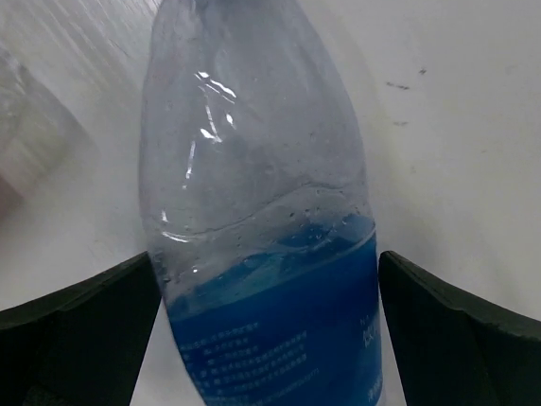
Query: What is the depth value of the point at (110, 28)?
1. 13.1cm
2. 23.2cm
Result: 1. 13.1cm
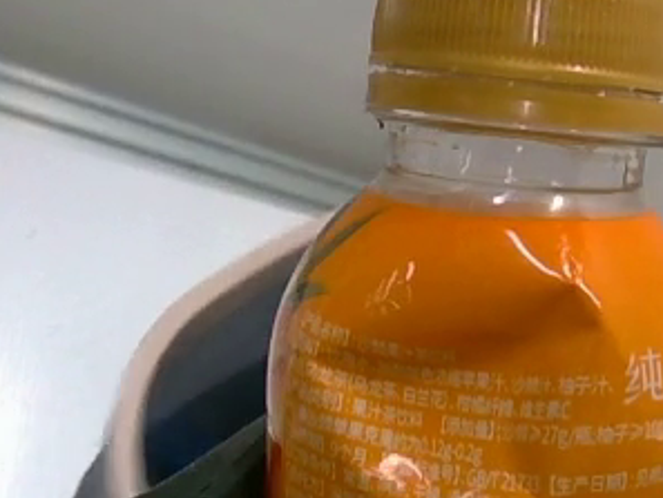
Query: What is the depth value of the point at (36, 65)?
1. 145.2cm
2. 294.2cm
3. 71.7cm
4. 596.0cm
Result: 3. 71.7cm
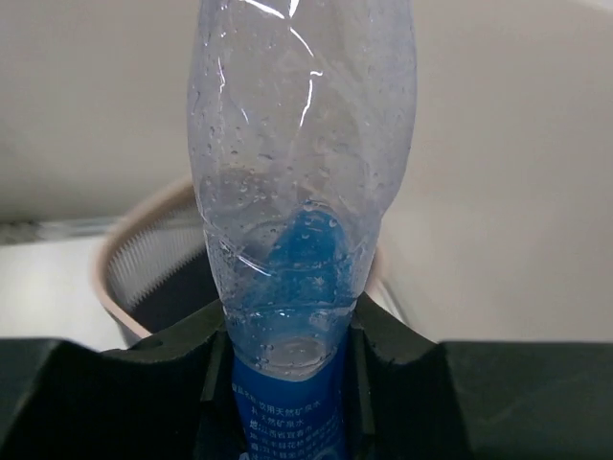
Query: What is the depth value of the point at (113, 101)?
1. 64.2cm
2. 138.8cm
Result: 1. 64.2cm
